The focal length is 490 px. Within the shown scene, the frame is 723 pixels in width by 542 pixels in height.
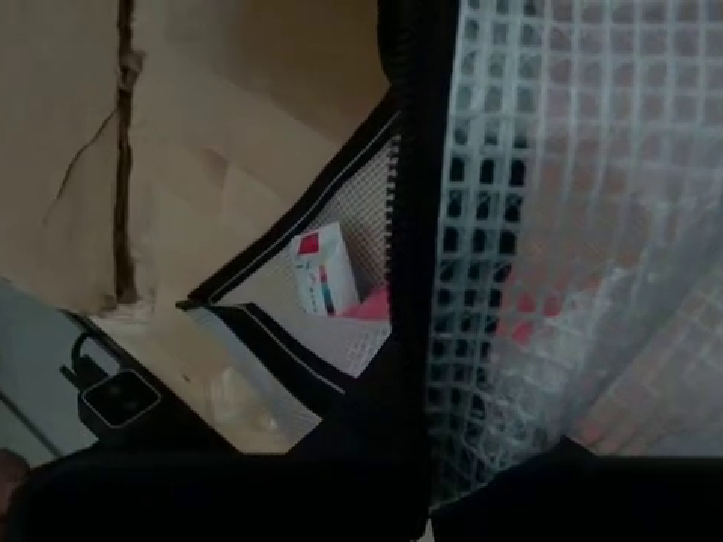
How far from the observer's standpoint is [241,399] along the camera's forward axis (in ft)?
1.165

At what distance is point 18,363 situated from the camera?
7.286 ft

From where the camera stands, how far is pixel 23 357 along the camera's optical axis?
217.8 centimetres

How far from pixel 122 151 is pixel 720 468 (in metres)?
0.373

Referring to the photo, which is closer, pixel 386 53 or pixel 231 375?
pixel 386 53

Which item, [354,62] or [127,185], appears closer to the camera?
[354,62]

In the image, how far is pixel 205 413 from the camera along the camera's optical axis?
38.1 centimetres

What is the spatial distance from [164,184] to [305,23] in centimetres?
15.0

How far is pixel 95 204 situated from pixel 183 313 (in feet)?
0.341

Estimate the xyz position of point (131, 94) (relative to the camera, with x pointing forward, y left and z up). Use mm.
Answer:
(323, 151, 117)

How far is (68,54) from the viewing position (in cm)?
32.7

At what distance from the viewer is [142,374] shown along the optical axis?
40.1cm

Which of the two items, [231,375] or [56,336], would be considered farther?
[56,336]

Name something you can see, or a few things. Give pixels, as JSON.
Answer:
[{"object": "small red-and-white packet", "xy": [327, 271]}]

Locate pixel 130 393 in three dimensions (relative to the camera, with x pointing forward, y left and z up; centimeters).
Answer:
(38.3, 18.1, -9.6)

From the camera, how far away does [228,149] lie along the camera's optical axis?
296mm

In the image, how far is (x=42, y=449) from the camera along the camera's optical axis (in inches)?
91.94

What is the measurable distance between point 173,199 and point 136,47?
97 millimetres
